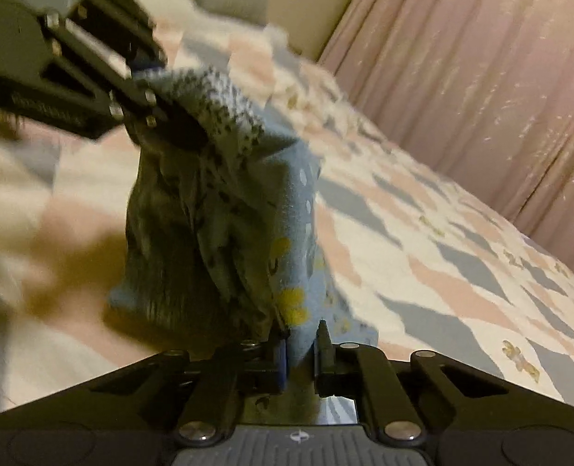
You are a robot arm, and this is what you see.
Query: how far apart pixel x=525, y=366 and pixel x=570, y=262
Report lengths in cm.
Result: Approximately 162 cm.
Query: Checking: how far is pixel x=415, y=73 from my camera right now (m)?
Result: The camera is 1.70 m from pixel x=415, y=73.
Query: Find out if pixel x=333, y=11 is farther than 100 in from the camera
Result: Nope.
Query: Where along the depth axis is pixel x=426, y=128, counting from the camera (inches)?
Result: The depth is 69 in.
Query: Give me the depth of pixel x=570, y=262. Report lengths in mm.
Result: Pixel x=570, y=262 sits about 1403 mm away.
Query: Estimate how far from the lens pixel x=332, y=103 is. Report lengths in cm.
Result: About 103 cm from the camera.
